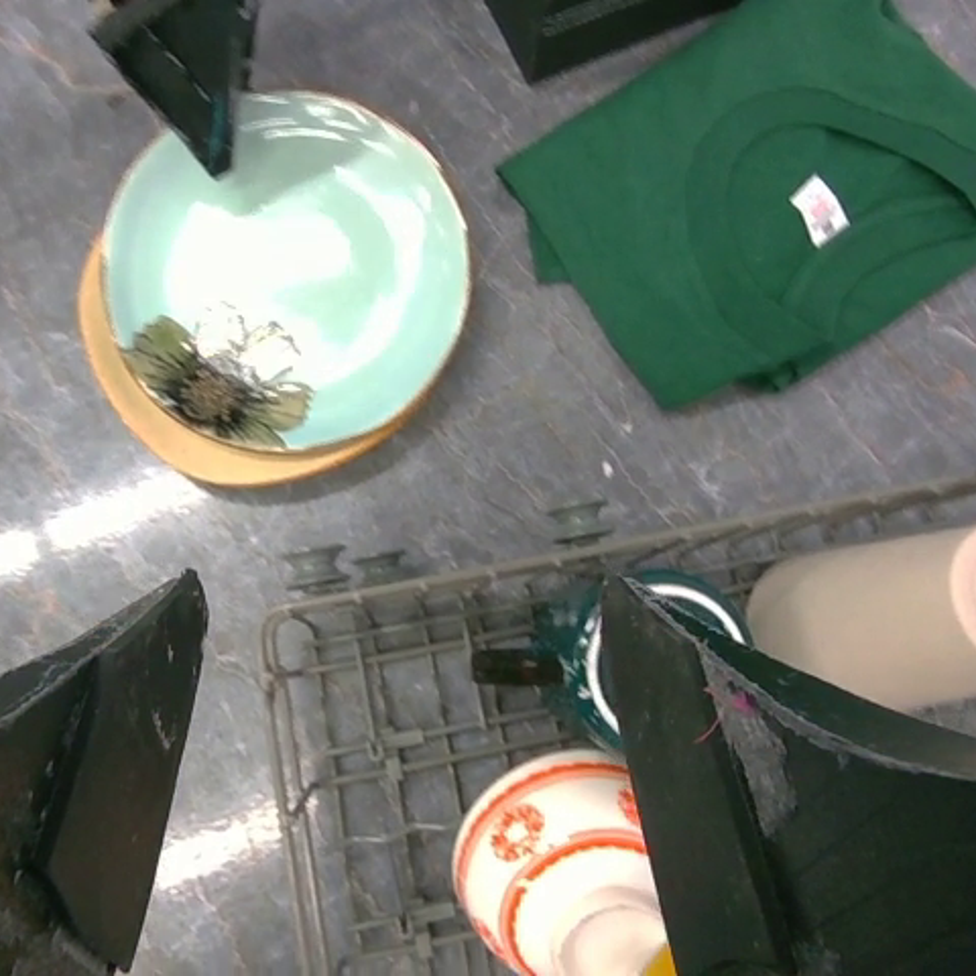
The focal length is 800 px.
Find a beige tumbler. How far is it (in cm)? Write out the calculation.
Pixel: (918, 621)
Edges: (899, 540), (927, 704)
Size in the image = sqrt((927 - 899)^2 + (704 - 540)^2) = 166 px
True size ≈ 6.9 cm
Distance = focal length * true size / size in the image = 800 * 6.9 / 166 = 33.3 cm
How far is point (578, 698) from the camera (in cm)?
33.8
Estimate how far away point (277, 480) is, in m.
0.415
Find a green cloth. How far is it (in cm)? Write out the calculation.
Pixel: (655, 194)
Edges: (682, 51), (869, 332)
Size in the image = sqrt((869 - 682)^2 + (332 - 51)^2) = 338 px
True size ≈ 19.9 cm
Distance = focal length * true size / size in the image = 800 * 19.9 / 338 = 47.1 cm
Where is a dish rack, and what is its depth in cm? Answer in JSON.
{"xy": [385, 737], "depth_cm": 40.9}
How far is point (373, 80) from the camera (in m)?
0.490
